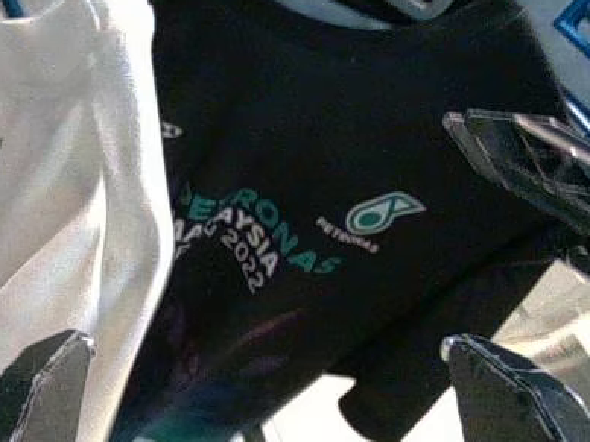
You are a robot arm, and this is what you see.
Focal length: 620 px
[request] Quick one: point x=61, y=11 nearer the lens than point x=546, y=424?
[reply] no
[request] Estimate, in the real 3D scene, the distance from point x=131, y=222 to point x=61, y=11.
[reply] 0.080 m
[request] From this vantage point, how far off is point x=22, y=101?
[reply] 0.248 m
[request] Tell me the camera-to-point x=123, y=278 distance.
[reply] 0.243 m
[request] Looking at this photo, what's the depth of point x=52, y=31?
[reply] 0.223 m
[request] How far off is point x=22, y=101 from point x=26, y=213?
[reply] 0.052 m
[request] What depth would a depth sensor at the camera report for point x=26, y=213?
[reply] 0.271 m
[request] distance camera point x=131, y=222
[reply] 0.235 m
